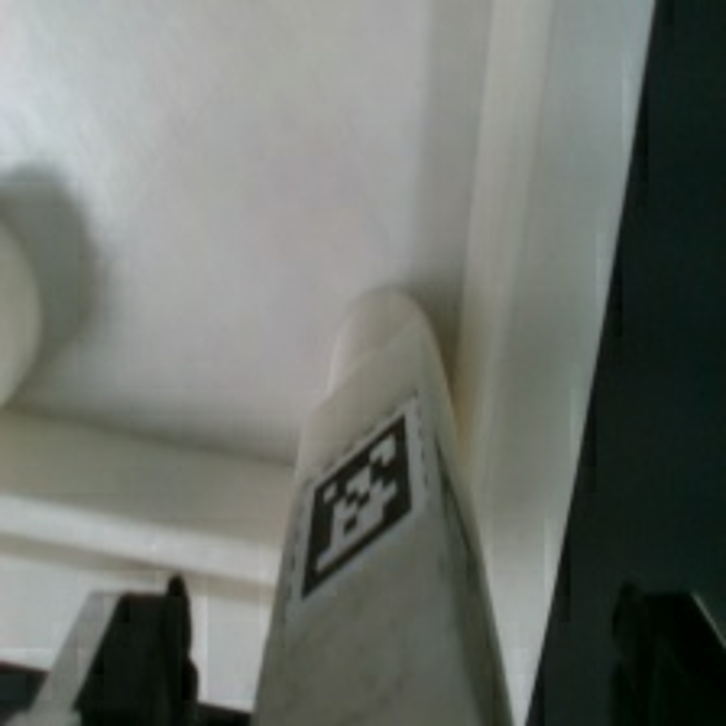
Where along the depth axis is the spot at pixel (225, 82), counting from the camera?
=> 13.2 cm.
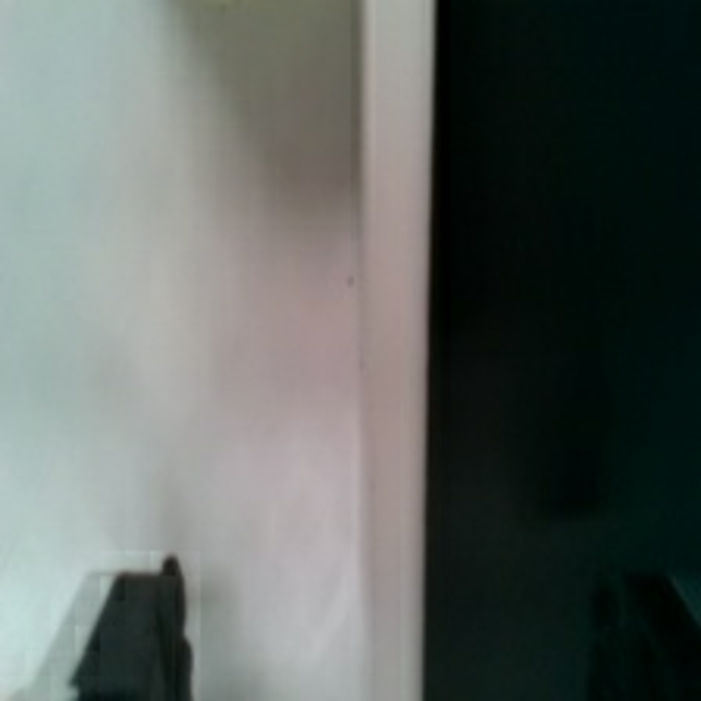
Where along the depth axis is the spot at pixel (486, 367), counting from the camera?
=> 7.9 cm.
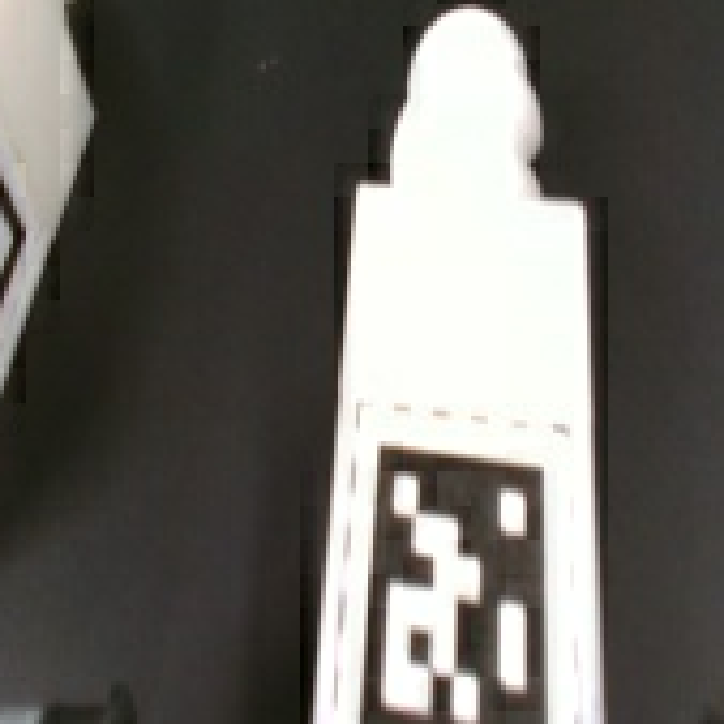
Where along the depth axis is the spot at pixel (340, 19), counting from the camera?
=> 14.7 cm.
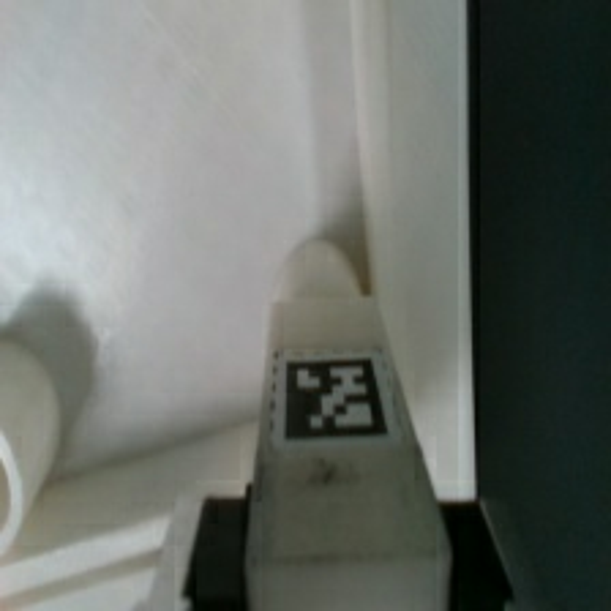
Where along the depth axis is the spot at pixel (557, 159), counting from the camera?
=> 14.8 cm.
